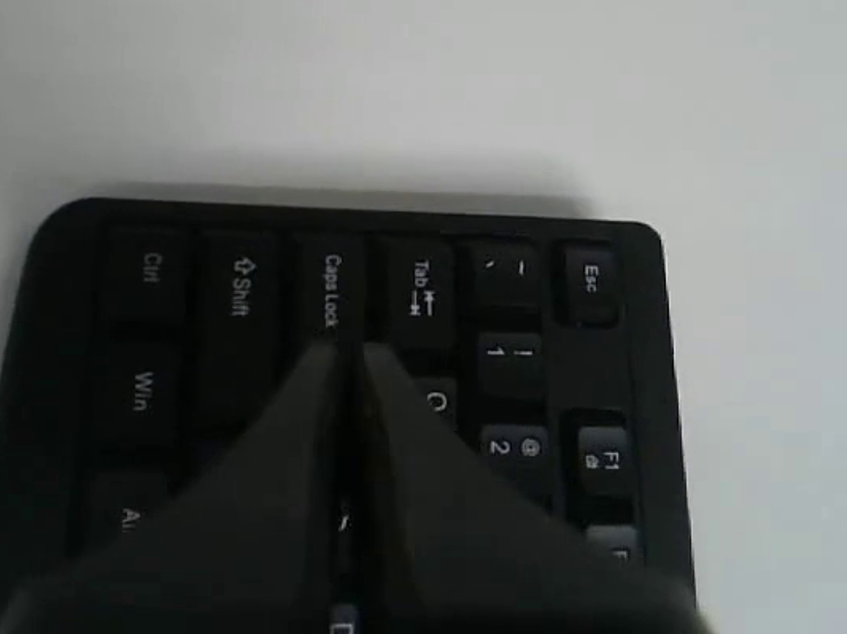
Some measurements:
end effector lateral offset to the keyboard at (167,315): 36 millimeters to the left
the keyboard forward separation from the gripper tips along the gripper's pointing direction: 41 millimeters
